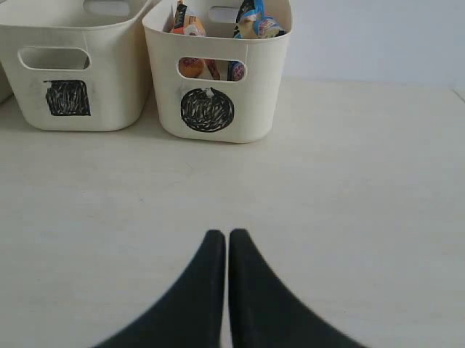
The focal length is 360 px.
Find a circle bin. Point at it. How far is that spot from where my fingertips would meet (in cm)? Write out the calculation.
Where the fingertips would meet: at (229, 254), depth ≈ 12.0 cm
Circle bin: at (218, 94), depth ≈ 43.1 cm
Forward = object depth − fingertip depth = 43.1 − 12.0 = 31.1 cm
Right of the fingertips ≈ -1.4 cm
Down from the fingertips ≈ -11.0 cm
Total distance = √(forward² + right² + down²) = √(31.1² + (-1.4)² + (-11.0)²) = 33.0 cm
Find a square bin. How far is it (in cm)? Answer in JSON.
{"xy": [68, 80], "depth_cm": 41.9}
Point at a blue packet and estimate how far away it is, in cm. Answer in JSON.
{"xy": [255, 18], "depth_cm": 49.3}
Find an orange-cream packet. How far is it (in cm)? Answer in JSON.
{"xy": [187, 22], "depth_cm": 49.0}
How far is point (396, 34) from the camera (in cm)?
59.9
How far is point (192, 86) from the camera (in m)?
0.427
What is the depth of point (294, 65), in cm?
64.9
